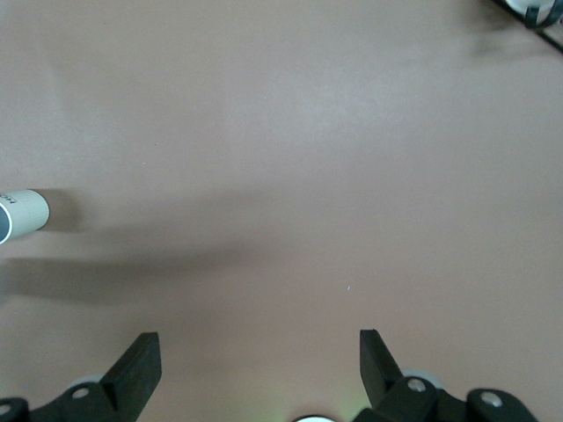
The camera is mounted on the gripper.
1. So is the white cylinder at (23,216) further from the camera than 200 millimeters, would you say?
Yes
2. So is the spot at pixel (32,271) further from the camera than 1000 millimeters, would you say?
No
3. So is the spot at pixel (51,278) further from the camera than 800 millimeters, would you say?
No
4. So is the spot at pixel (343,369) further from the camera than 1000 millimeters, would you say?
No
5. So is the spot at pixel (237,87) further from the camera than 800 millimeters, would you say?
No
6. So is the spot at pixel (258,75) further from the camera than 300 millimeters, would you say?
Yes
